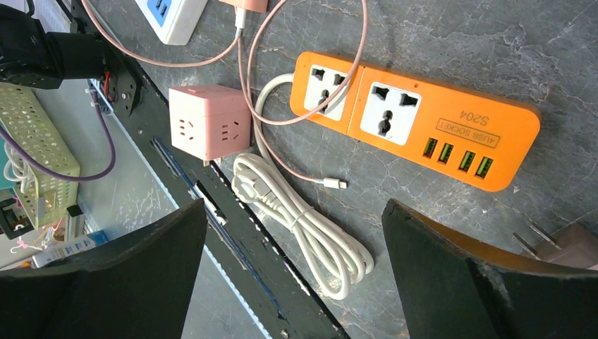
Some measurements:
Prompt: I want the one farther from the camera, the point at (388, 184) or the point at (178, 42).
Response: the point at (178, 42)

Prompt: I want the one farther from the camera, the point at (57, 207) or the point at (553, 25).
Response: the point at (57, 207)

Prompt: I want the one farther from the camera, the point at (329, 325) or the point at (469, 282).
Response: the point at (329, 325)

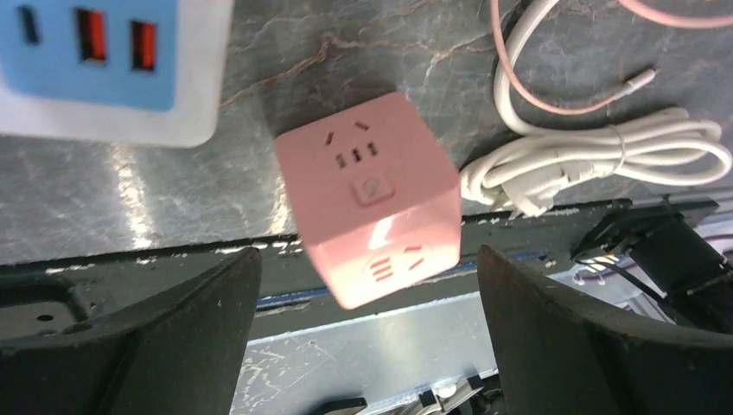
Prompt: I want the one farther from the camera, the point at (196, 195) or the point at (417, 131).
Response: the point at (196, 195)

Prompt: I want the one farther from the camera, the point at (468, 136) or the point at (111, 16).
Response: the point at (468, 136)

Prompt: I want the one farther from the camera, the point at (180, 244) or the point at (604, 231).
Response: the point at (604, 231)

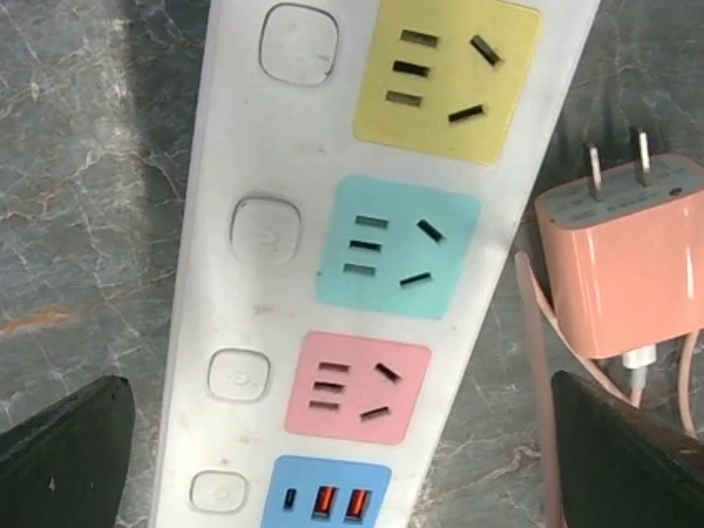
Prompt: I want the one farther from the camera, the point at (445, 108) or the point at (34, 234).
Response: the point at (34, 234)

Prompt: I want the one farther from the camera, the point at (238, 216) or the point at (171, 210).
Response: the point at (171, 210)

